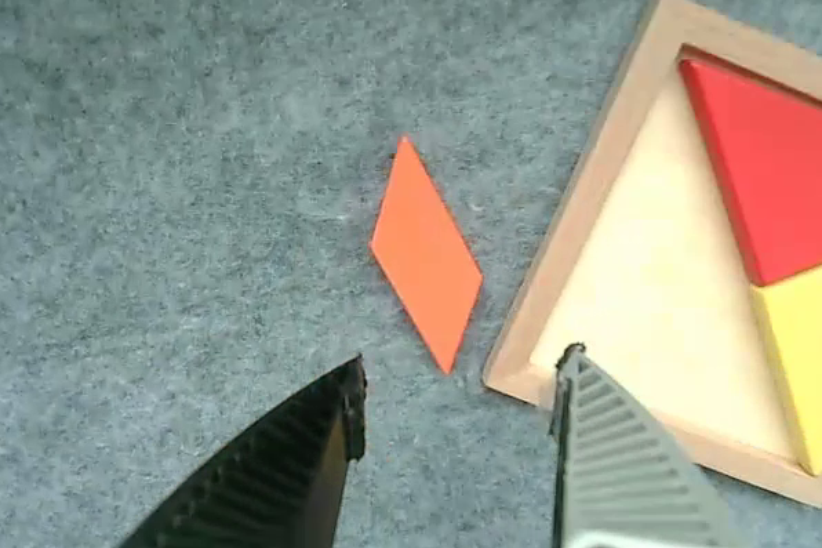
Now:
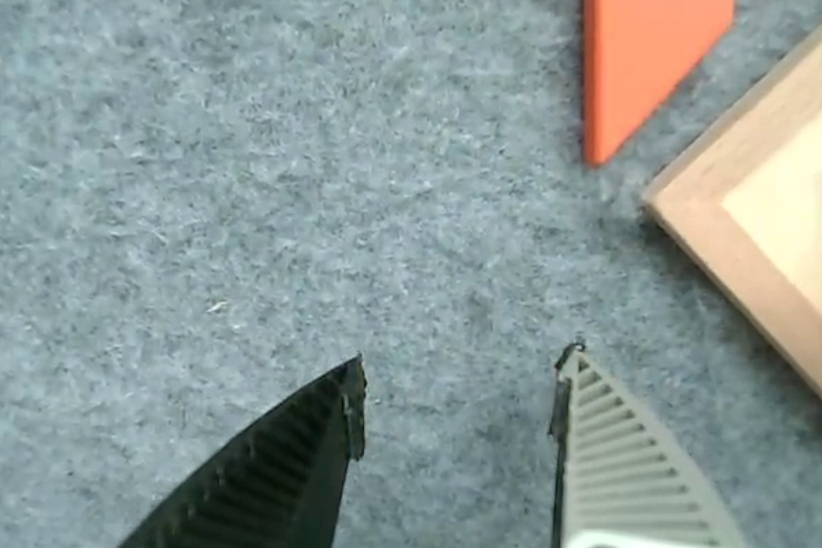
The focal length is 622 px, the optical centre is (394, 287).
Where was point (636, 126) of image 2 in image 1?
[456, 350]
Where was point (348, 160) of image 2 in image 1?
hidden
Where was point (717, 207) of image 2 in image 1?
[525, 374]
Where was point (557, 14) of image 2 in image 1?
[388, 297]
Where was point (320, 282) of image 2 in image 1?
hidden
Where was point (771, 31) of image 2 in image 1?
[516, 256]
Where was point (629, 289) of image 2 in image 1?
[507, 420]
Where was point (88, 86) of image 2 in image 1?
[155, 429]
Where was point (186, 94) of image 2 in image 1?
[208, 413]
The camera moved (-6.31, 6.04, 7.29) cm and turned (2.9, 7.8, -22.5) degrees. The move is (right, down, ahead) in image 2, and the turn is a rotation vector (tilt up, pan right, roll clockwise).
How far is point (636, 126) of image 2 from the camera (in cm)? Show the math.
Same point in image 1: (456, 350)
Lens distortion: small
With the camera's turn undone = (456, 350) rotated by (-2.9, -7.8, 22.5) degrees = (338, 384)
Parallax in x = 338 − 636 = -298 px
Pixels from centre = 338 − 394 = -56 px
Depth = (focal length × move right − pixels from centre × move ahead) ÷ parallax = (622 × (-6.31) − (-56) × 7.29) ÷ (-298) = (-3924.82 − (-408.24)) ÷ (-298) = -3516.58 ÷ (-298) = 11.8 cm
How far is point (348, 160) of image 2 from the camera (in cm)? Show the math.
Same point in image 1: hidden, so can't triangulate
Estimated depth ≈ 13.2 cm
